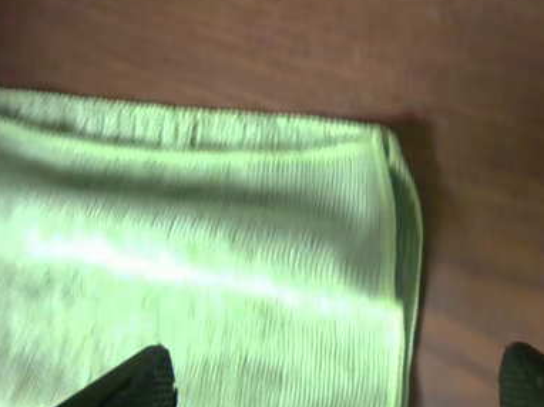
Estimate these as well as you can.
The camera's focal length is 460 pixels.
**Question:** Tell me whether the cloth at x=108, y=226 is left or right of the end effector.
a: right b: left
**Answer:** b

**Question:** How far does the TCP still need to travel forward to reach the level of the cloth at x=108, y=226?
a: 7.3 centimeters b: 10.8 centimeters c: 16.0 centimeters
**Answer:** b

